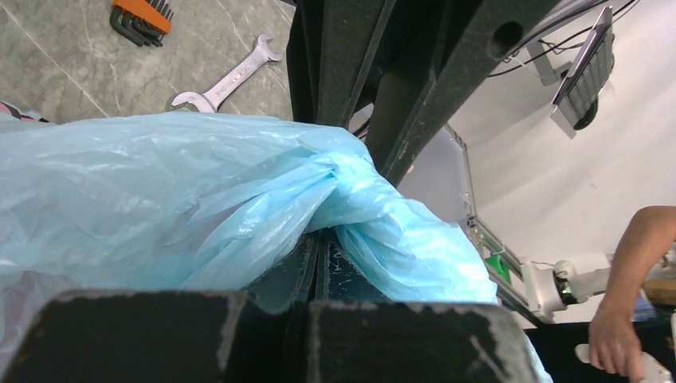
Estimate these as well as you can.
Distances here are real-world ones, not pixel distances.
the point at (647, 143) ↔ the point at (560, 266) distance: 0.662 m
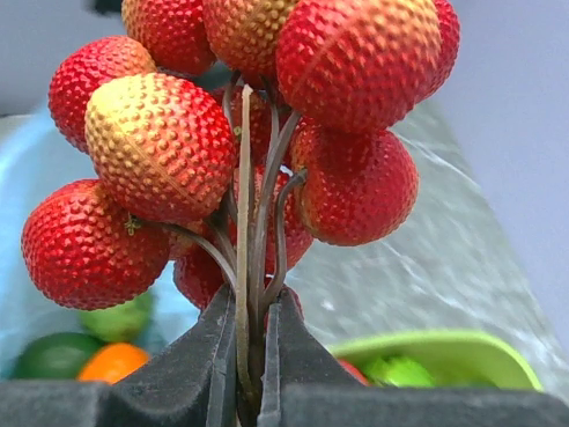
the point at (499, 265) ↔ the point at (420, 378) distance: 0.252 m
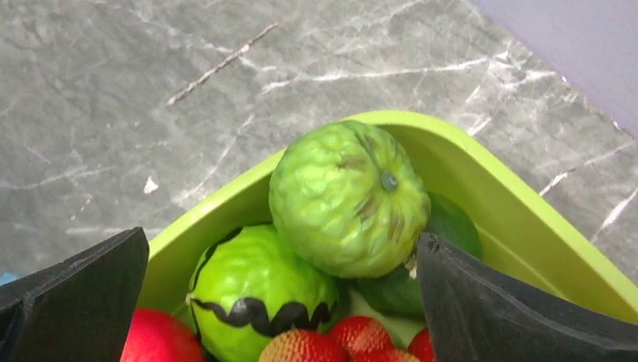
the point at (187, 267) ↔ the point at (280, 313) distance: 0.066 m
